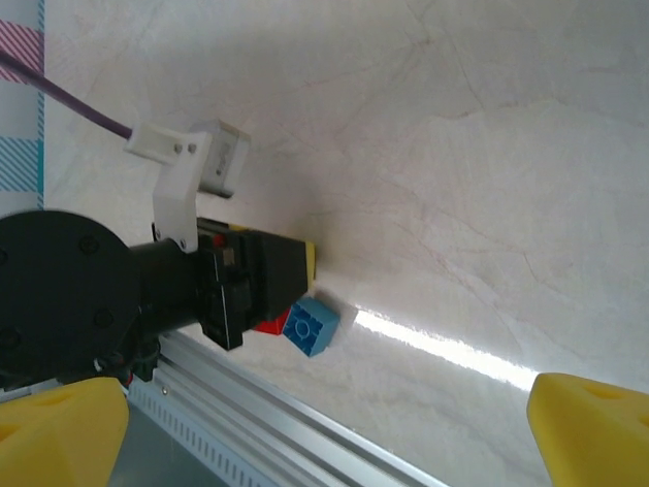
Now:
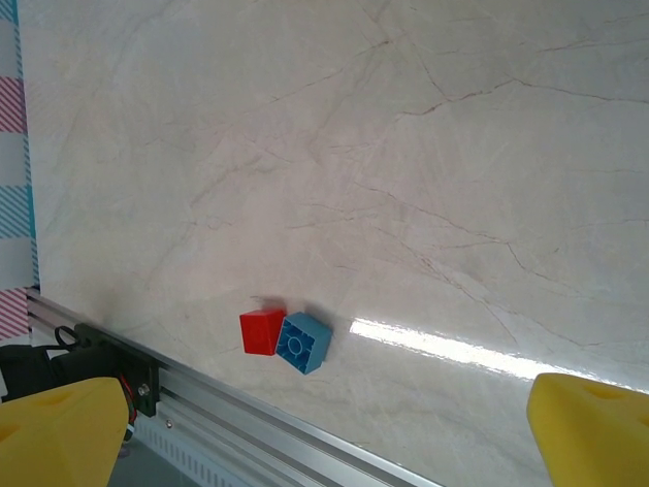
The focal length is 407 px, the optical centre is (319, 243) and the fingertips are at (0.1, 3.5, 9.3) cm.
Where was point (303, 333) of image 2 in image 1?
[312, 317]
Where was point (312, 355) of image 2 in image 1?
[318, 339]
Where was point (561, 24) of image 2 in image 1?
[606, 46]
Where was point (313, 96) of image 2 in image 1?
[346, 86]
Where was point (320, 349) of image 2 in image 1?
[326, 334]
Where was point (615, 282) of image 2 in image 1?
[624, 301]
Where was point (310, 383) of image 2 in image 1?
[311, 365]
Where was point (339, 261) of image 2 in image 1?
[355, 251]
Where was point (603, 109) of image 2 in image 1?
[635, 135]
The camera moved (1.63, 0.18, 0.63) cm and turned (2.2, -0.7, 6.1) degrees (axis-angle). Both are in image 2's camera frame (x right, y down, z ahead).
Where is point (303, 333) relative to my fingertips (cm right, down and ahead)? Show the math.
Same point in image 1: (312, 317)
Lens distortion: small
Corrected for the turn = (312, 317) rotated by (-2.2, 0.7, -6.1) degrees = (326, 333)
Parallax in x = 326 - 303 = 23 px
Pixels from centre = 326 - 319 = 7 px
Depth = (focal length · move right - pixels from centre · move ahead) / parallax = (407 · 1.63 - 7 · 0.63) / 23 = (663.41 - 4.41) / 23 = 659 / 23 = 28.7 cm
Right of the camera = (x - centre x) · depth / focal length = (303 - 319) · 28.7 / 407 = -1.1 cm
Down from the camera = (y - centre y) · depth / focal length = (333 - 243) · 28.7 / 407 = 6.3 cm
From the fingertips = (right, down, depth) - fingertips = (-1.1, 6.3, 28.7) - (0.1, 3.5, 9.3) = (-1.2, 2.8, 19.4) cm
Between the fingers? no
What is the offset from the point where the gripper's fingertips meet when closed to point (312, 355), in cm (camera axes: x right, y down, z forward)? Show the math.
Same point in image 1: (318, 339)
Lens distortion: small
Corrected for the turn = (318, 339) rotated by (-2.2, 0.7, -6.1) degrees = (334, 355)
Parallax in x = 334 - 312 = 22 px
Pixels from centre = 334 - 319 = 15 px
Depth = (focal length · move right - pixels from centre · move ahead) / parallax = (407 · 1.63 - 15 · 0.63) / 22 = (663.41 - 9.45) / 22 = 653.96 / 22 = 29.7 cm
Right of the camera = (x - centre x) · depth / focal length = (312 - 319) · 29.7 / 407 = -0.5 cm
Down from the camera = (y - centre y) · depth / focal length = (355 - 243) · 29.7 / 407 = 8.2 cm
From the fingertips = (right, down, depth) - fingertips = (-0.5, 8.2, 29.7) - (0.1, 3.5, 9.3) = (-0.6, 4.7, 20.4) cm
Between the fingers? no
